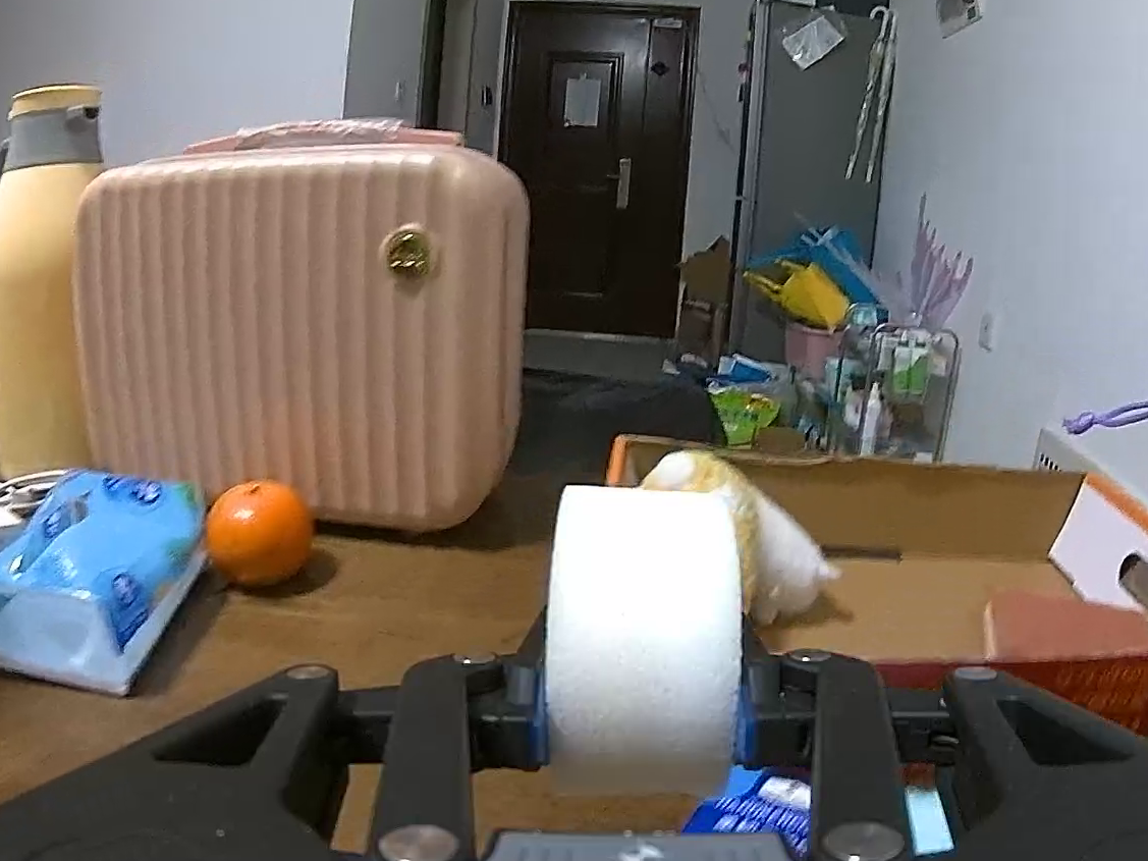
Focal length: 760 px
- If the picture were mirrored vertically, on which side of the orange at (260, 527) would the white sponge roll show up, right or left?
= right
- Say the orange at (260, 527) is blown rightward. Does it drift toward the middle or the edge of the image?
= the middle
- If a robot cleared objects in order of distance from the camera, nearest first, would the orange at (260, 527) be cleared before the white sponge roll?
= no
